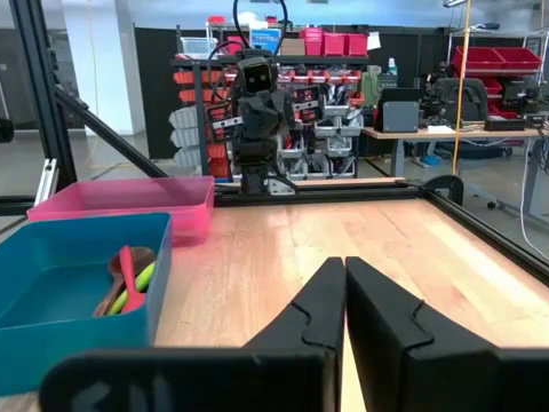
Which of pixel [490, 355] or pixel [456, 31] is the shorter distance from the camera? Tell me briefly.
=> Comparing pixel [490, 355] with pixel [456, 31], the nearer to the camera is pixel [490, 355].
farther from camera: pixel [381, 113] or pixel [267, 269]? Tell me briefly.
=> Ranking pixel [381, 113] and pixel [267, 269] by depth, the farther comes out as pixel [381, 113].
Is pixel [4, 40] more in the foreground than pixel [302, 295]?
=> no
Give the depth of pixel [498, 212] relative to the camera. Tell me briefly.
=> Pixel [498, 212] lies at roughly 2.99 m from the camera.
